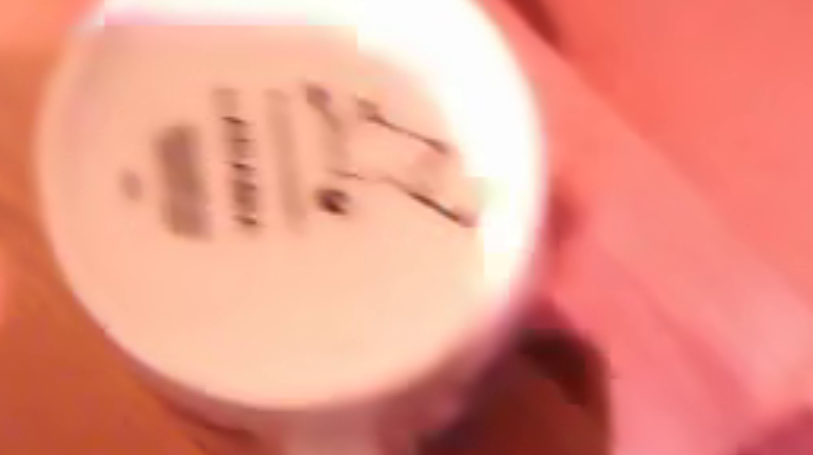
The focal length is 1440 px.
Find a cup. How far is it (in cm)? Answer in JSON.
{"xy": [292, 156], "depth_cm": 20.3}
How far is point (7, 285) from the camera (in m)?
0.282
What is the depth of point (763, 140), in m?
0.287
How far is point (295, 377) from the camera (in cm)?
19.9
